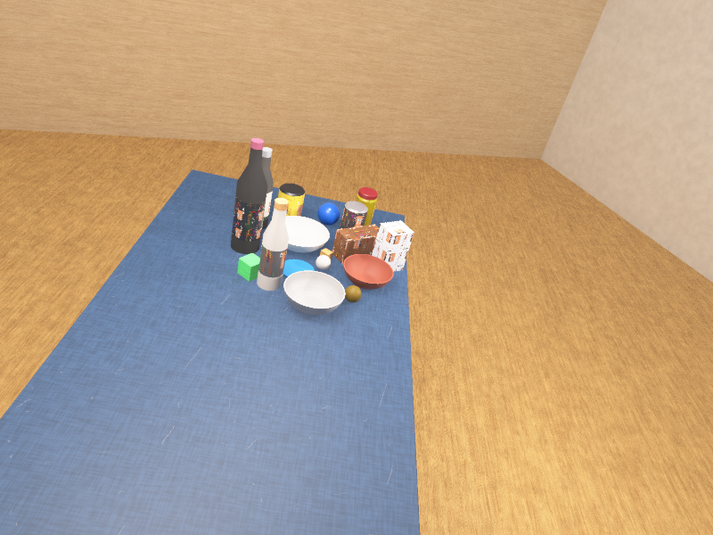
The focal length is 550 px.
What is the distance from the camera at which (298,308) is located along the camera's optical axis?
125.2 cm

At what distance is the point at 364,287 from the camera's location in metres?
1.391

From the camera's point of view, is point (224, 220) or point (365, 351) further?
point (224, 220)

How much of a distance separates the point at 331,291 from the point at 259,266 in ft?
0.606

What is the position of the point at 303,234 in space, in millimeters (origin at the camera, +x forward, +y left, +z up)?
(1569, 152, 96)

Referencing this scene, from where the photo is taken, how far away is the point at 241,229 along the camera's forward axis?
139.9 centimetres

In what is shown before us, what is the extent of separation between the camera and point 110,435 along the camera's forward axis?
0.916m

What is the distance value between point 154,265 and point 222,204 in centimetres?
36.7

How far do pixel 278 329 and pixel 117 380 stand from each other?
348mm

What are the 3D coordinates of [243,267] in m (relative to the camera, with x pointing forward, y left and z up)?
(1.340, 0.275, 0.001)

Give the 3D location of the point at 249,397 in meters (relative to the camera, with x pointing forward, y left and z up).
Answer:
(1.047, 0.203, -0.247)

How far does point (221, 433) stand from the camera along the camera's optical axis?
966mm

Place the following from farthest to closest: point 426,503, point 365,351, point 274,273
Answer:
point 426,503 → point 274,273 → point 365,351

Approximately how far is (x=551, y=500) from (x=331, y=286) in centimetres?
141.6

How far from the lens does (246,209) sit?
1366mm

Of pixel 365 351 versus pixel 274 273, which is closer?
pixel 365 351

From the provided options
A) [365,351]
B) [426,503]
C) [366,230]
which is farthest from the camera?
[426,503]

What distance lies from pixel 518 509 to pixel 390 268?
1.210 metres

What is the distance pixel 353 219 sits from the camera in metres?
1.519

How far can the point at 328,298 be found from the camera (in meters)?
1.340

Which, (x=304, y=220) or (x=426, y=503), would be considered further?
(x=426, y=503)

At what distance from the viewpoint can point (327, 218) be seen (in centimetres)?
161.7

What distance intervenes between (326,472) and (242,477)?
0.467 feet
